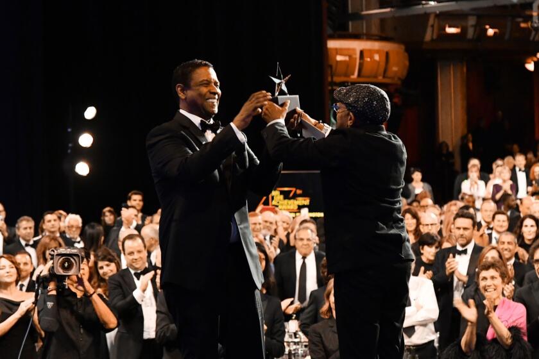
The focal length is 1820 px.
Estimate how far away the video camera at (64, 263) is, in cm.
1022.9
